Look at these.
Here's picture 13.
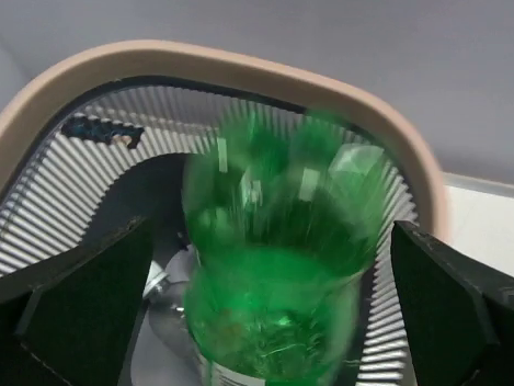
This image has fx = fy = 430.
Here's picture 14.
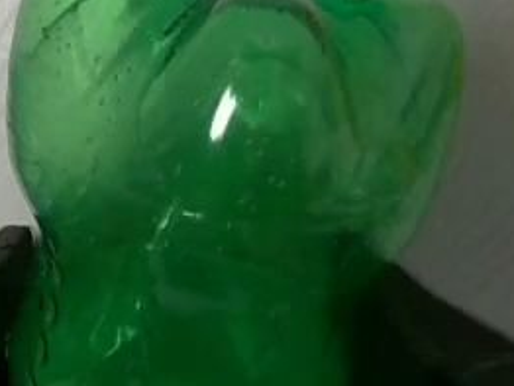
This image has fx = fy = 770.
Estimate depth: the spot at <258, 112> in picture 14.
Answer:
About 89 mm.
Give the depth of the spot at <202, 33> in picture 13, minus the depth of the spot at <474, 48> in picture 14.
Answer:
312 mm.
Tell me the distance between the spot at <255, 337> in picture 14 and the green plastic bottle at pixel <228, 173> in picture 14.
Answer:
About 23 mm.
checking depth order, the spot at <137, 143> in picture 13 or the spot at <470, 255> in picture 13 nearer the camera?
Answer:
The spot at <137, 143> in picture 13.
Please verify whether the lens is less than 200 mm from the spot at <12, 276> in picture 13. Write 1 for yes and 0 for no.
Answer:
1
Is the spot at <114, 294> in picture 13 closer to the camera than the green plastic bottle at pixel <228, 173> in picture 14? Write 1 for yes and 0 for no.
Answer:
0
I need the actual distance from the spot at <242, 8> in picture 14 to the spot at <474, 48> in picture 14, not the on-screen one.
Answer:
About 64 mm.
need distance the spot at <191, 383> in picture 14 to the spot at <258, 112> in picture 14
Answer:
About 36 mm.
